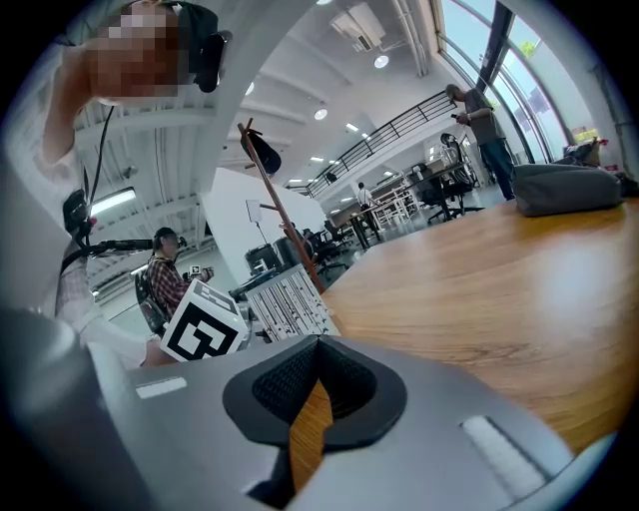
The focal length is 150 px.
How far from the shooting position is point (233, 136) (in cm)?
362.2

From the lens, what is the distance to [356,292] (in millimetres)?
371

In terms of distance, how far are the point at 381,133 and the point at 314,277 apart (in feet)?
21.333

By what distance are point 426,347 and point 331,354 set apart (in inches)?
5.32

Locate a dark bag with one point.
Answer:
(569,188)

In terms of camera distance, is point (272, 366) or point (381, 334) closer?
point (272, 366)

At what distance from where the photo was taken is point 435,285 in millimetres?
232

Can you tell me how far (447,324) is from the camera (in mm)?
148

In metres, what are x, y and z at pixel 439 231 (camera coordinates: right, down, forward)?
(0.454, -0.099, 0.479)

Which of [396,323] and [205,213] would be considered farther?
[205,213]

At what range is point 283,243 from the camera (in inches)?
132.65

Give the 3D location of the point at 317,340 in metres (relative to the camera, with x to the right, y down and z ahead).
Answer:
(-0.002, 0.060, 0.101)

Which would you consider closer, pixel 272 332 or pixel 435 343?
pixel 435 343

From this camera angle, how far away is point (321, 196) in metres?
6.278

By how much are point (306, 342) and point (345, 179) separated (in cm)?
656.9

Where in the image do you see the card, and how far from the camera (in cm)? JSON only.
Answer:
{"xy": [291, 296], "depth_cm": 20.4}

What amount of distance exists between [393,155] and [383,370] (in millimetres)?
6417

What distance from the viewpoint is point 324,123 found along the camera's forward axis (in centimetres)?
463.8

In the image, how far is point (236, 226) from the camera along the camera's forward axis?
2.610 metres
